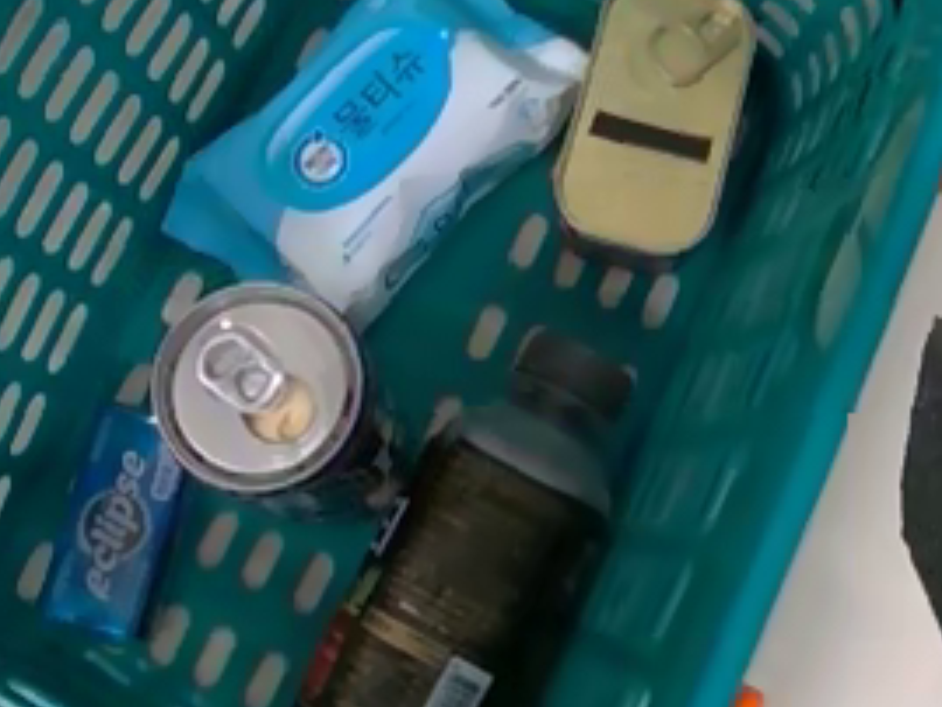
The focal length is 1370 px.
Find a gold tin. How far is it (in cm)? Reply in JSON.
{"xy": [653, 124], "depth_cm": 47.9}
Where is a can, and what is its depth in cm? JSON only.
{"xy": [271, 397], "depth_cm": 34.9}
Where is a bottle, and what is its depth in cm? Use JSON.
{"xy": [460, 614], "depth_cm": 41.6}
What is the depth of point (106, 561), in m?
0.461
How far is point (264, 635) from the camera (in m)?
0.476
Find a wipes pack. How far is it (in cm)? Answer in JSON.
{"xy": [376, 124], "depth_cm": 47.2}
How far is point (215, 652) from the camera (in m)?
0.474
